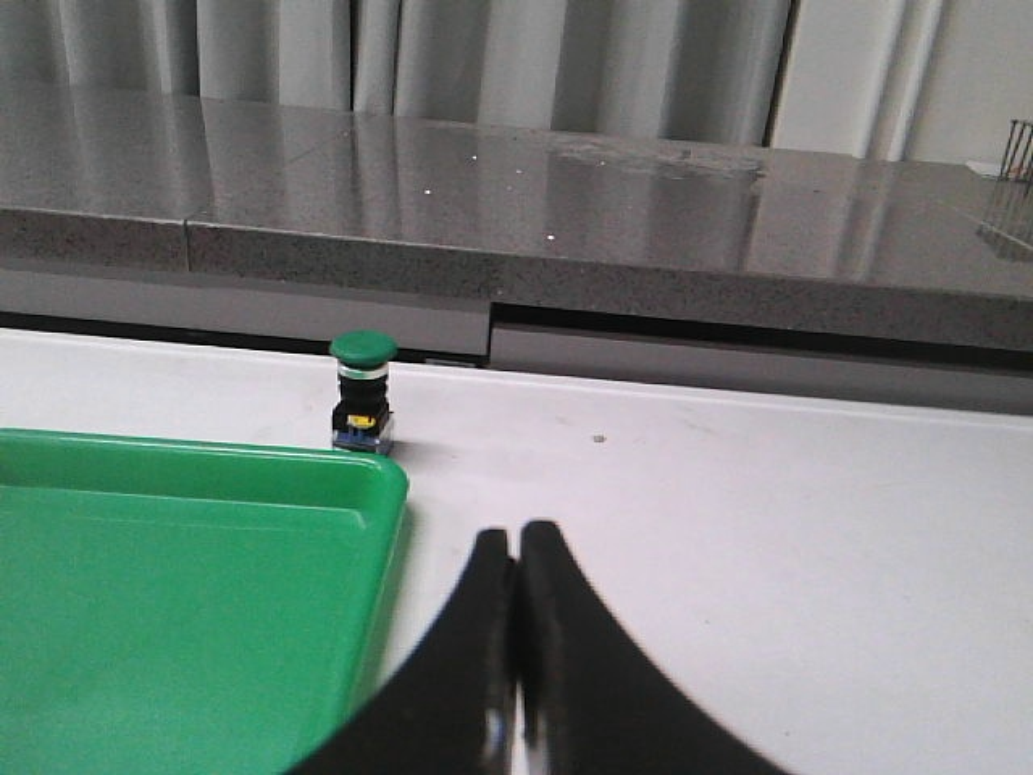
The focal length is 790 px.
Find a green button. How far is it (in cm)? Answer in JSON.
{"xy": [357, 347], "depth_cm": 46.6}
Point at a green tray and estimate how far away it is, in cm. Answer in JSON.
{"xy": [191, 585], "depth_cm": 38.7}
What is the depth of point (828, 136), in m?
1.15
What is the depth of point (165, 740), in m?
0.31
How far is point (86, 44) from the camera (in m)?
1.12
